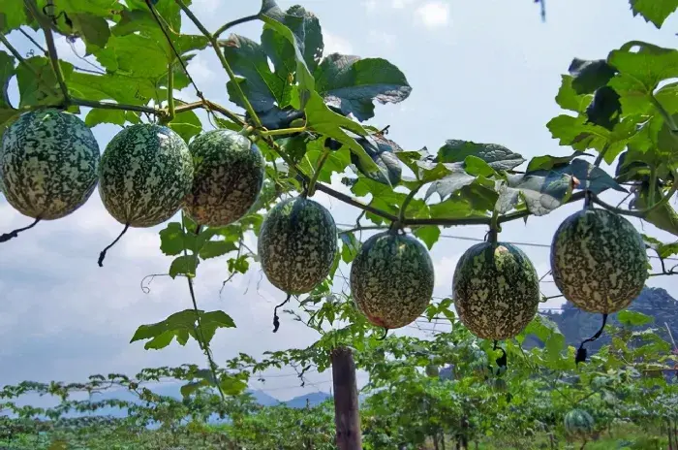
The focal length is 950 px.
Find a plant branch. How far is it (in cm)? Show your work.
Position in the image: (199, 320)
Edge pixels: (181, 213), (222, 400)
Size in the image = sqrt((222 - 181)^2 + (400 - 213)^2) = 191 px
True size: about 41.6 cm
Depth = focal length * true size / size in the image = 950 * 41.6 / 191 = 206.9 cm
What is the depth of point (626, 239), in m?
1.661
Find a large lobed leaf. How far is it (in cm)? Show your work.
Position in the image: (359, 83)
Edge pixels: (315, 78), (411, 89)
Size in the image = sqrt((411 - 315)^2 + (89 - 78)^2) = 97 px
True size: about 17.9 cm
Depth = focal length * true size / size in the image = 950 * 17.9 / 97 = 175.3 cm
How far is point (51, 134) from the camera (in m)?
1.450
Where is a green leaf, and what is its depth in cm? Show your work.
Position in the image: (182, 328)
Edge pixels: (130, 340), (231, 318)
Size in the image = sqrt((231 - 130)^2 + (340 - 318)^2) = 103 px
True size: about 21.5 cm
Depth = focal length * true size / size in the image = 950 * 21.5 / 103 = 198.3 cm
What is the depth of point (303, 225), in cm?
168.4
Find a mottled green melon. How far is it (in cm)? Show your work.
Position in the image: (599, 261)
Edge pixels: (577, 211), (619, 309)
Size in the image = sqrt((619 - 577)^2 + (309 - 211)^2) = 107 px
True size: about 18.6 cm
Depth = focal length * true size / size in the image = 950 * 18.6 / 107 = 165.1 cm
